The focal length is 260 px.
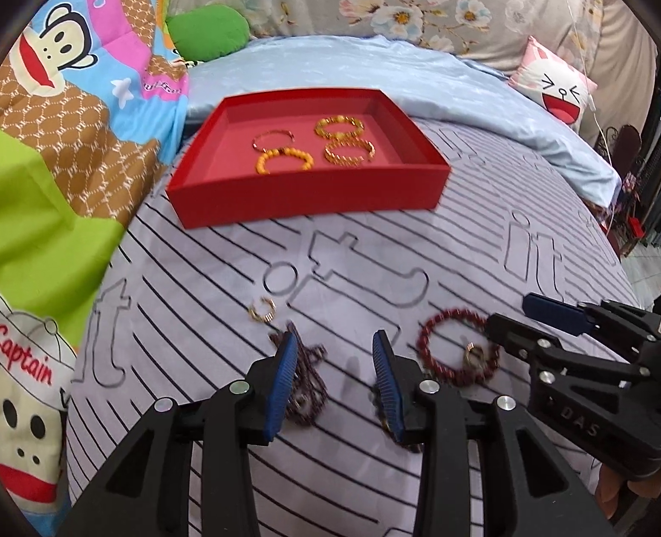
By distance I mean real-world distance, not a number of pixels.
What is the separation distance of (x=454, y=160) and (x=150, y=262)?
14.38 inches

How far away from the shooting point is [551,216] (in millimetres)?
249

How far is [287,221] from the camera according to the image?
8.66 inches

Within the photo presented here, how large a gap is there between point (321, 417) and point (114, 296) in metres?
0.195

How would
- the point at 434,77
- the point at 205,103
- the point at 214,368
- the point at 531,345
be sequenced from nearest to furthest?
the point at 531,345 < the point at 214,368 < the point at 205,103 < the point at 434,77

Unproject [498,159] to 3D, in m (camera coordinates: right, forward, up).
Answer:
(0.257, 0.317, 0.168)

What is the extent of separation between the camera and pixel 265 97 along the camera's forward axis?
12.66 inches

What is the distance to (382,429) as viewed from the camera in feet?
0.431

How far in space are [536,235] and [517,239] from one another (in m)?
0.041

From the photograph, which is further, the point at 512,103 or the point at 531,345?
the point at 512,103

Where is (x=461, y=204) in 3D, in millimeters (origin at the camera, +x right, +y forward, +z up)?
(136, 244, 67)

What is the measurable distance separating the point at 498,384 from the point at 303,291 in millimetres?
156

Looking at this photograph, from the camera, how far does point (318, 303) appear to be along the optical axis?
0.178 m

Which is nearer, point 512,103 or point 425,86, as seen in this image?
point 425,86

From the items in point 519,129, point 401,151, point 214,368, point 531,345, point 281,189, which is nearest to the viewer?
point 531,345

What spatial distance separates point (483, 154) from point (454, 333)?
302mm

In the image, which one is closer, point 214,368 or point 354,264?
point 214,368

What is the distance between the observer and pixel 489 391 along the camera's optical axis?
141 mm

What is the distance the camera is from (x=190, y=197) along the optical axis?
184 millimetres

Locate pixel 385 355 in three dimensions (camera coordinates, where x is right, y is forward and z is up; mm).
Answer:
(22, 99, -35)

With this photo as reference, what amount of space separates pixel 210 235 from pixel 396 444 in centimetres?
21.3

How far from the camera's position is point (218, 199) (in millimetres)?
192

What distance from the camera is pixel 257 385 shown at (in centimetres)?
8.1
